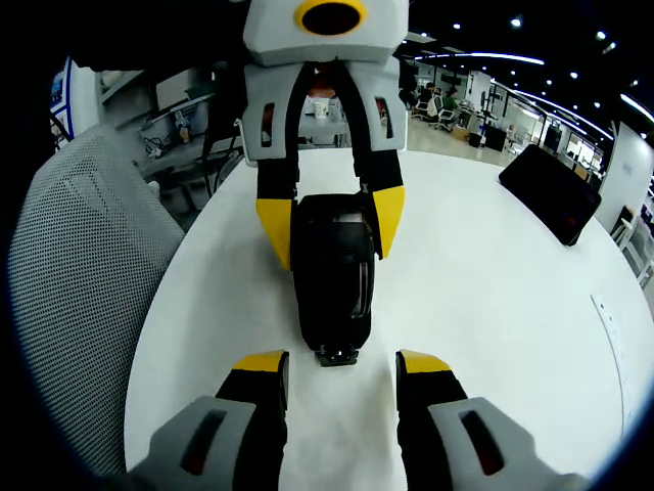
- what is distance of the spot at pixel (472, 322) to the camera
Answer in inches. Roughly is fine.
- Roughly 6in.
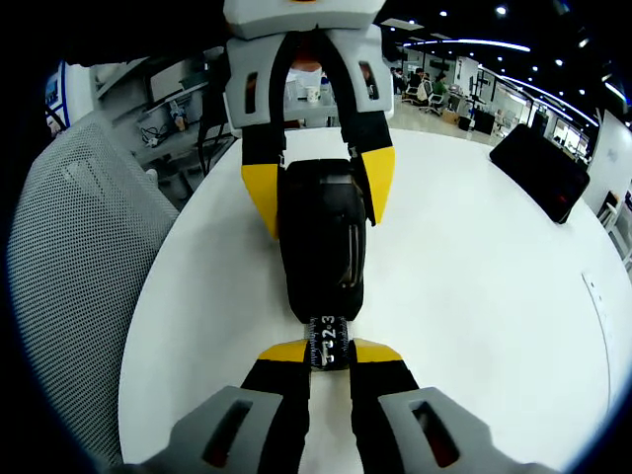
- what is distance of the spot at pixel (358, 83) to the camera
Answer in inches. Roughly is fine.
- Roughly 4in.
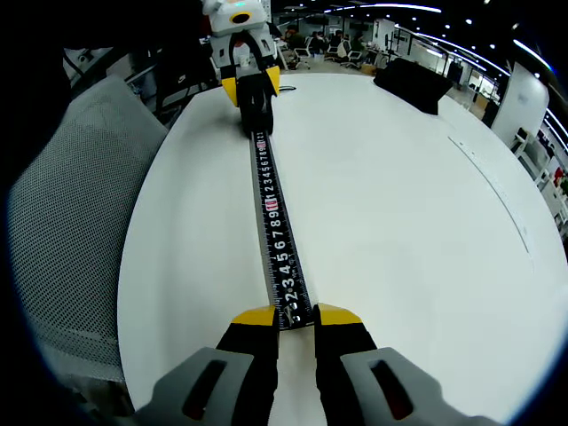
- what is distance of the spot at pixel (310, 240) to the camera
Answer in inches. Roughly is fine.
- Roughly 6in.
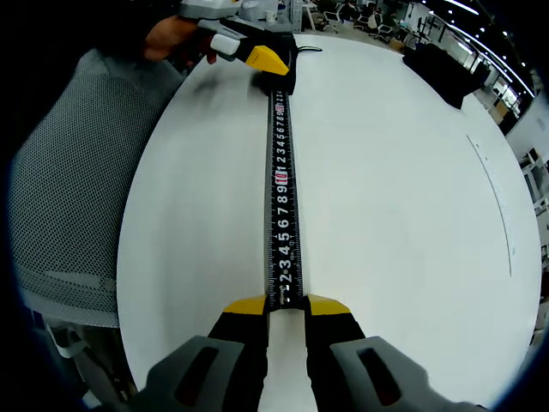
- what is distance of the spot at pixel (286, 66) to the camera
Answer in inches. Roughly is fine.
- Roughly 6in.
